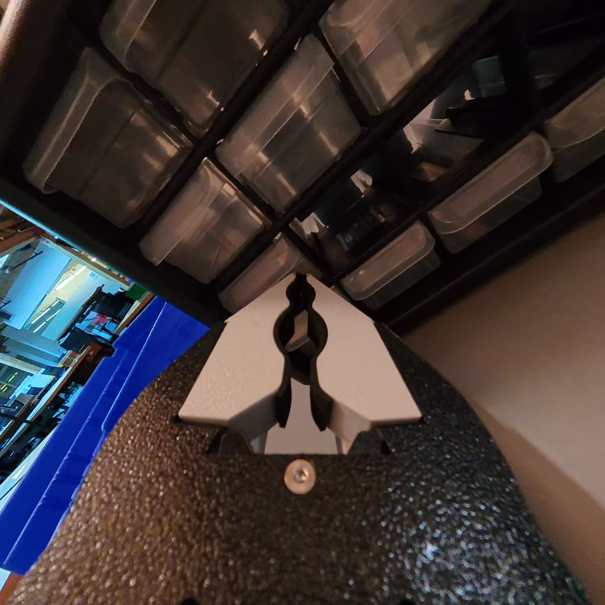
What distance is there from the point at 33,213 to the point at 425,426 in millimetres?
161

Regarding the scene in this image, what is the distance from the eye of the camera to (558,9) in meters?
0.133

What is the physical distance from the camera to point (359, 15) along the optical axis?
0.293 ft

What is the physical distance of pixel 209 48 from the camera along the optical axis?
0.091 meters

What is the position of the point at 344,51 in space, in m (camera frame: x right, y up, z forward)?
(0.016, 0.093, 0.094)

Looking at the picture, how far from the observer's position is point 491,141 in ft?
0.409

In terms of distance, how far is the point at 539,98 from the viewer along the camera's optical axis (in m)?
0.113

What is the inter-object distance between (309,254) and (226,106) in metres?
0.075

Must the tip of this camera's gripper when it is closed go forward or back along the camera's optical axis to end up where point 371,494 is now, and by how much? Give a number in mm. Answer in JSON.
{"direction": "back", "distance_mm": 105}

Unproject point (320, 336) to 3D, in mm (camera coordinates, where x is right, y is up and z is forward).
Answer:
(7, -14, 104)

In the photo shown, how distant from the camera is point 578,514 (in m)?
0.086

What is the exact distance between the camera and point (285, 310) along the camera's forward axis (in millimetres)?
103

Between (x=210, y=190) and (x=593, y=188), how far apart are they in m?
0.187

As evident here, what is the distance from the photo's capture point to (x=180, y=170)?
0.363ft

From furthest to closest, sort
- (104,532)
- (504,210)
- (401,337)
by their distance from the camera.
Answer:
(401,337) → (504,210) → (104,532)

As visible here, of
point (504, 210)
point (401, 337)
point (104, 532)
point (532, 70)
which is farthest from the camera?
point (401, 337)

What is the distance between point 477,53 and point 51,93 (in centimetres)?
15.8

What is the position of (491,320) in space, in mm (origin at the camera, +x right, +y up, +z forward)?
(106, -10, 142)

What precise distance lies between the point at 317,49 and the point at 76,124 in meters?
0.092

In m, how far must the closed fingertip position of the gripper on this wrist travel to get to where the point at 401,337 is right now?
0.082

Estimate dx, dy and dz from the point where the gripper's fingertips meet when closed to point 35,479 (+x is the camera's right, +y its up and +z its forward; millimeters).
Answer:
(-288, -205, 121)

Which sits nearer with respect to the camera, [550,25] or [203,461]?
[203,461]

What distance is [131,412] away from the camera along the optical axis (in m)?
0.065

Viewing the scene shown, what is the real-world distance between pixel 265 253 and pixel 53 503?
36.7 centimetres

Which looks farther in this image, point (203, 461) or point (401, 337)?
point (401, 337)

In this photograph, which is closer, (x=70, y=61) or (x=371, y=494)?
(x=371, y=494)

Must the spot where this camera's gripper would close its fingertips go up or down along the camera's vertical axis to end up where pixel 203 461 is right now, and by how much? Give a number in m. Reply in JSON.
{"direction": "down", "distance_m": 0.048}
